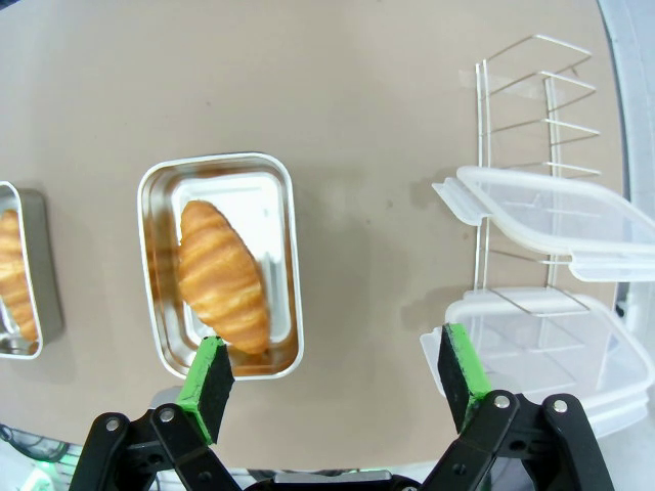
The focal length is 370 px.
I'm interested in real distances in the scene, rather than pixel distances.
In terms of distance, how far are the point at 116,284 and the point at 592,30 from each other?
2.066 feet

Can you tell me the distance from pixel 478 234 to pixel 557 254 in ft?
0.521

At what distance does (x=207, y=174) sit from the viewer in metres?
0.318

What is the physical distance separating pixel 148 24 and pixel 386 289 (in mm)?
364

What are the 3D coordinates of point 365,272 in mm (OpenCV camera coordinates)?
(36, 18, 346)

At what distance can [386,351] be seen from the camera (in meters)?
0.359

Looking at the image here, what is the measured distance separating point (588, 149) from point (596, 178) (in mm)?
34

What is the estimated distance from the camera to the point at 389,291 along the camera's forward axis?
350 mm

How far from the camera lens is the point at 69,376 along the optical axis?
346mm

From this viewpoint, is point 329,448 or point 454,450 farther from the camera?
point 329,448

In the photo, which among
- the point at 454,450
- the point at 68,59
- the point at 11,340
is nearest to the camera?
the point at 454,450

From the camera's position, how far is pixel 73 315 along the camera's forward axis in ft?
1.105

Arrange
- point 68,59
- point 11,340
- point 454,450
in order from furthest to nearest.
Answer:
point 11,340, point 68,59, point 454,450

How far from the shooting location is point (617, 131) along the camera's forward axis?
0.337m

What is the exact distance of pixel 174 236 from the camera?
1.062 feet

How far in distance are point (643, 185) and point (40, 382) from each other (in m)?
1.845

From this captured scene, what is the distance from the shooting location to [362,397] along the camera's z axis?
14.36 inches

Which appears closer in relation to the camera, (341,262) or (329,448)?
(341,262)

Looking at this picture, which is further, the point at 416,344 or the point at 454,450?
the point at 416,344

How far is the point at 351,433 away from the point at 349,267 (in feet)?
0.602

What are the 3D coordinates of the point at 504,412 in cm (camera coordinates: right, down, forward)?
(4.5, 4.1, 8.2)

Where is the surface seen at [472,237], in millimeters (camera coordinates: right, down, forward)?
(141, -15, 347)

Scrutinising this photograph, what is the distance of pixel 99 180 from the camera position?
31.9 centimetres
